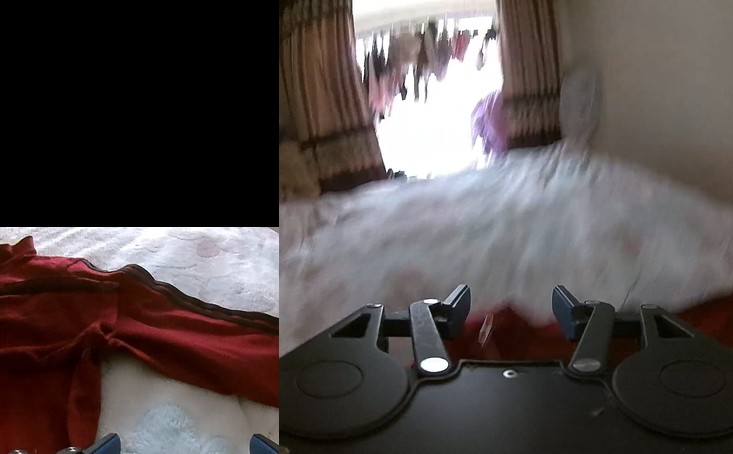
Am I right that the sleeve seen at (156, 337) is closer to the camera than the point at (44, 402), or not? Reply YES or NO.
NO
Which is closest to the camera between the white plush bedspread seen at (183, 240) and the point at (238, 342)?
the point at (238, 342)
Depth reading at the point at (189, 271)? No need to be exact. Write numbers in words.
thirty-seven centimetres
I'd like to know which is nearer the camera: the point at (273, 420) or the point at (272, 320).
the point at (273, 420)
